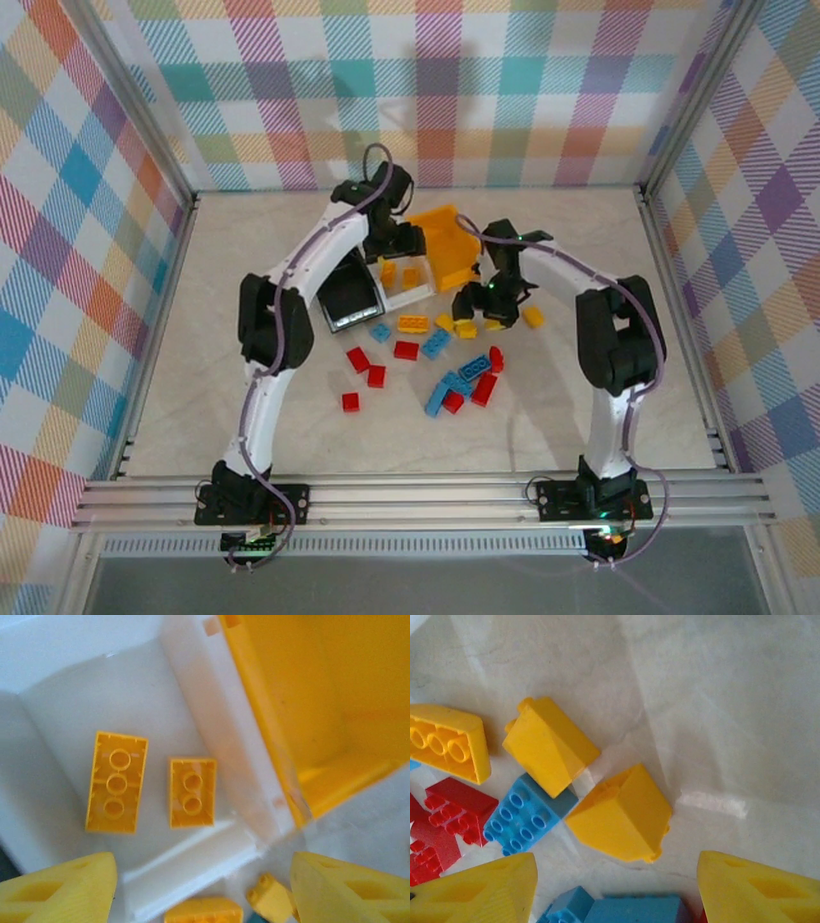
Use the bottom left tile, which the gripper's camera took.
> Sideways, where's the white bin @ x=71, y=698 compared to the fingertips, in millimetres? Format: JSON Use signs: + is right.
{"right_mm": -87}
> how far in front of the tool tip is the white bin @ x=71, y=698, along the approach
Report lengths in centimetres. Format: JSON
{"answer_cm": 10.1}
